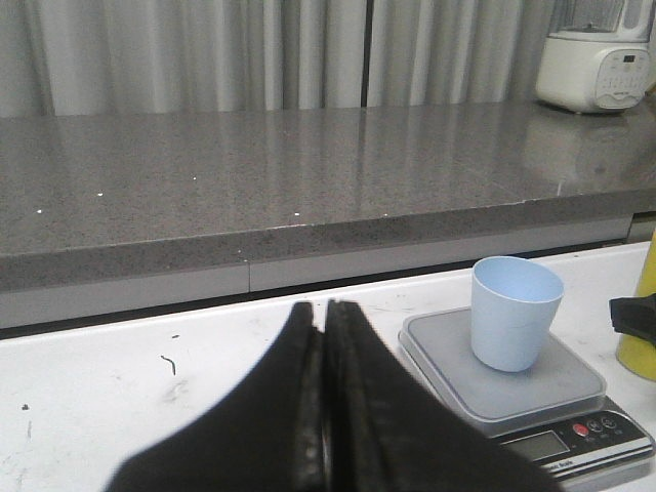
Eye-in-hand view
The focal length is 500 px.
(1) Suppose the photo fades out column by column, beginning on the left. Is the cup gone before the middle of the picture?
Solution: no
(2) Is it true that the white blender is closer to the camera than the cup?
Solution: no
(3) If a point cloud filter discards everything nearer than a cutoff distance, which of the cup or the white blender could survive while the other is cut?
Solution: the white blender
(4) If the white blender were pushed sideways toward the image's middle, would it go right or left?
Solution: left
(5) Starting from the centre of the picture, which direction leads toward the white blender, right or left?
Solution: right
(6) Turned upside down by a half turn, would the image show the cup in its right half?
Solution: no
